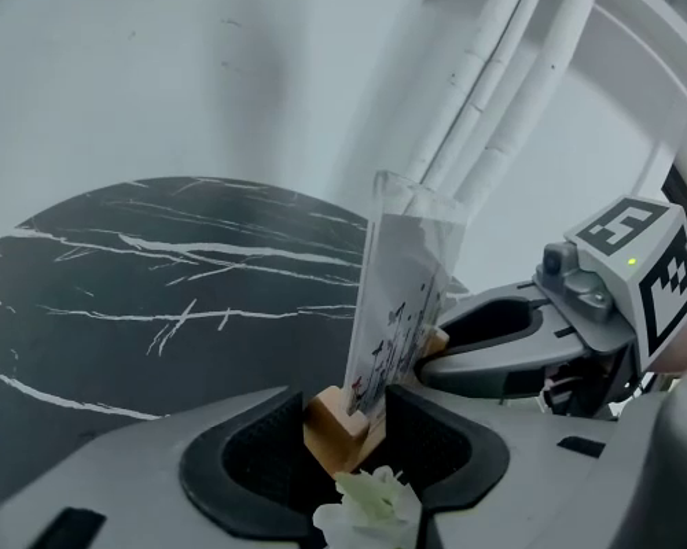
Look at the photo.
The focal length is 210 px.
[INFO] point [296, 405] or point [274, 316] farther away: point [274, 316]
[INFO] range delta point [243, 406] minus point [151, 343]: -43 millimetres
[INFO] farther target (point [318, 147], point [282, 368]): point [318, 147]
